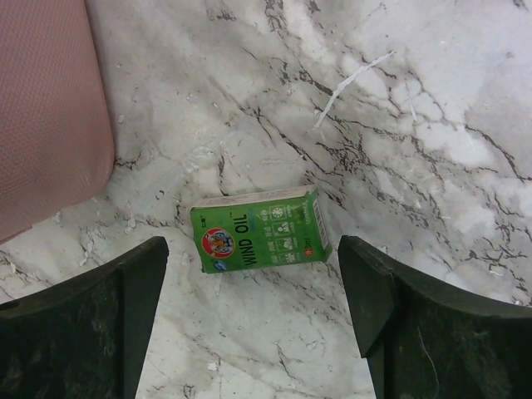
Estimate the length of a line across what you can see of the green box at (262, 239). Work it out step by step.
Actual size ~ 3.4 cm
Endpoints: (256, 193), (266, 266)
Size in pixels = sqrt((266 - 256)**2 + (266 - 193)**2) = 74 px
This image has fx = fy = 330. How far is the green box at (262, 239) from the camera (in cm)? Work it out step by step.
Distance from the camera = focal length * actual size / size in pixels = 330 * 3.4 / 74 = 15.2 cm
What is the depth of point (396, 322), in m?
0.087
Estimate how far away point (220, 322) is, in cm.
18.8
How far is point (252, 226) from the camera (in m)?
0.141
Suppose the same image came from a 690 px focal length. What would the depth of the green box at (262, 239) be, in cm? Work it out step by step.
Distance from the camera = focal length * actual size / size in pixels = 690 * 3.4 / 74 = 31.7 cm
